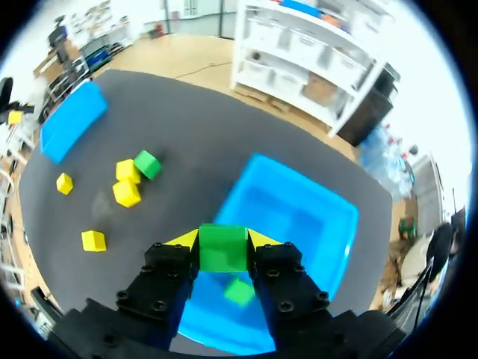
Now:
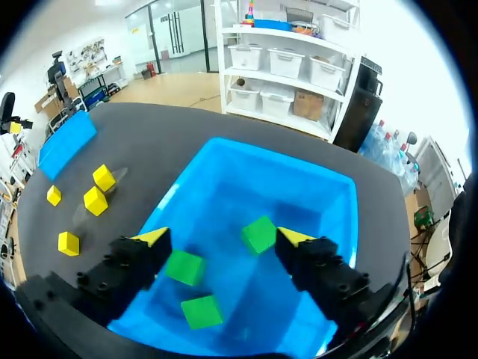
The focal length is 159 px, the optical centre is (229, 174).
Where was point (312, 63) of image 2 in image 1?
[333, 54]
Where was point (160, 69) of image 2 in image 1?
[169, 30]
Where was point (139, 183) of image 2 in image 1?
[166, 178]
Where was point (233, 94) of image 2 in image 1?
[246, 65]
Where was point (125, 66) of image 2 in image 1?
[131, 25]
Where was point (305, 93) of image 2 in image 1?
[319, 79]
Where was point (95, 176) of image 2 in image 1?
[118, 169]
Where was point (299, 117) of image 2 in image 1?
[309, 100]
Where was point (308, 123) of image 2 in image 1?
[316, 107]
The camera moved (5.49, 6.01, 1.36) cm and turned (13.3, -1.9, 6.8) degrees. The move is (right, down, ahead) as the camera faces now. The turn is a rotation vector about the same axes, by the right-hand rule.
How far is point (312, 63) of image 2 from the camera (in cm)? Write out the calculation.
Match in image 1: (333, 54)
Lens distortion: too large to triangulate
Depth by eye ≈ 84.7 cm
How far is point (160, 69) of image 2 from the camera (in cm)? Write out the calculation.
Match in image 1: (169, 30)
Lens distortion: too large to triangulate
Depth by eye ≈ 306.4 cm
